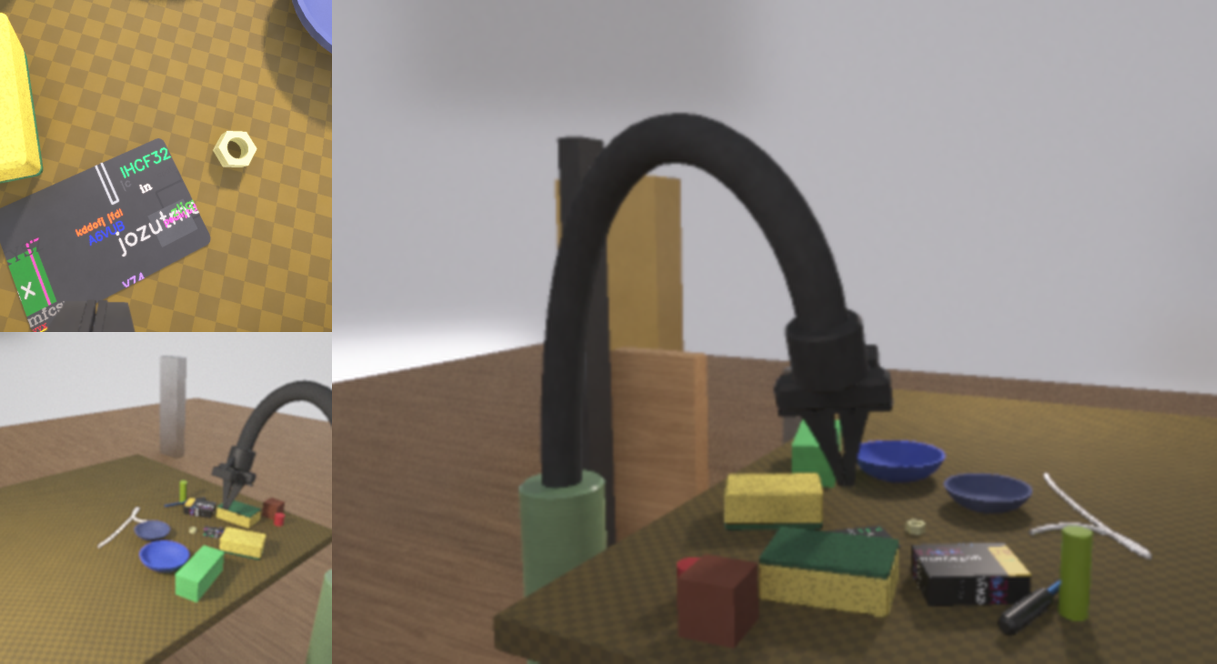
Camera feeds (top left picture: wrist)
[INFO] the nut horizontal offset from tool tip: right by 0.06 metres
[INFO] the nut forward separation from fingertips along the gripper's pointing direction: 0.08 metres
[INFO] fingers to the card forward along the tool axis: 0.06 metres
